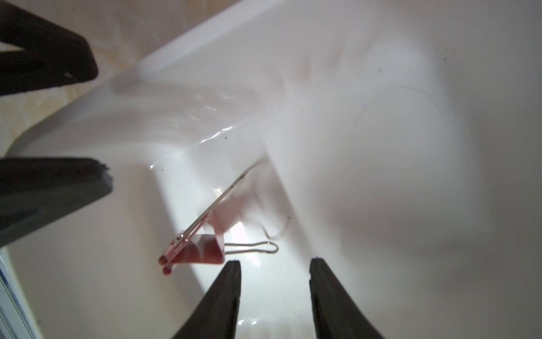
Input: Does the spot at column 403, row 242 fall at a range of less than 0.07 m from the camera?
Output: no
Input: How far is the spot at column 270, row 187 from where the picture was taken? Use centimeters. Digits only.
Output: 12.6
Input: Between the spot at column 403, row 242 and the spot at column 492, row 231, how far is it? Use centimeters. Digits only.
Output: 4.6
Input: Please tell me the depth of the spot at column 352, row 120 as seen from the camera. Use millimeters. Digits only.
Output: 111
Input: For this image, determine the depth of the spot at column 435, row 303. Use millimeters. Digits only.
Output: 117
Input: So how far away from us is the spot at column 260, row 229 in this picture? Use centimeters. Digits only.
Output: 13.2
